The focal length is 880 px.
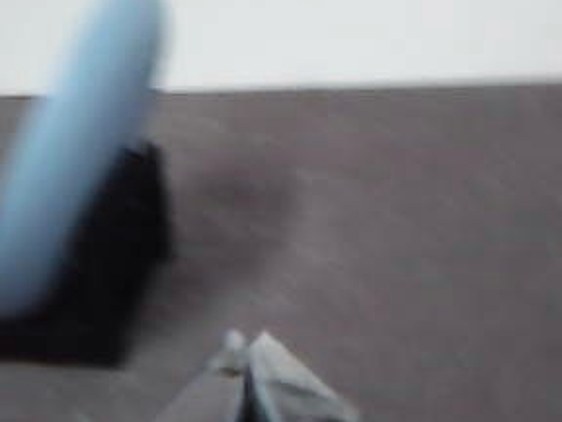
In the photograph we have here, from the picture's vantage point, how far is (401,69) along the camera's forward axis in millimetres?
771

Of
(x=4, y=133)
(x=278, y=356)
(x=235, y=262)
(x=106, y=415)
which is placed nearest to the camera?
(x=278, y=356)

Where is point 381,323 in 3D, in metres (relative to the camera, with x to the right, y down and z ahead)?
(0.053, 0.060, 0.471)

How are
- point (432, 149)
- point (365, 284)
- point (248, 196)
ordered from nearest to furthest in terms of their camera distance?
1. point (365, 284)
2. point (248, 196)
3. point (432, 149)

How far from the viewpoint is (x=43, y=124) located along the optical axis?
0.375 meters

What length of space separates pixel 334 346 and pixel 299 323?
0.028 metres

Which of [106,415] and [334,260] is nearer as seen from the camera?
[106,415]

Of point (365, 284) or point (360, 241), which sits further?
point (360, 241)

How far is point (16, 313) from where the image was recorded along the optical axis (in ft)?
1.439

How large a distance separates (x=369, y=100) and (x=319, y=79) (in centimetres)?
5.3

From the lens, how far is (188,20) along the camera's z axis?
770mm

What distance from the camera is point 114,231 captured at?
461 millimetres

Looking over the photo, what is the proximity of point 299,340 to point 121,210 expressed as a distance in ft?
0.384

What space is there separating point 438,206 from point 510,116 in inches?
6.47

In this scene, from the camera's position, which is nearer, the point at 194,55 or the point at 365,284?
the point at 365,284

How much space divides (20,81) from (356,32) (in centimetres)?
31.6

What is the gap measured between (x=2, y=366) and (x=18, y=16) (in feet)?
1.388

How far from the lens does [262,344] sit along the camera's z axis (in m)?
0.132

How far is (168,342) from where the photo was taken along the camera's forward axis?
468 mm

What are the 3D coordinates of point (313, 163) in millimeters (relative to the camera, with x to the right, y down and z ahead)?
(24, -36, 654)

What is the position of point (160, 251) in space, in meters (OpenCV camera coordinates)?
(-0.074, 0.025, 0.537)

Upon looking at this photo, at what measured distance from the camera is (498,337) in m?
0.453

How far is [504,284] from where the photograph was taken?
0.495 m
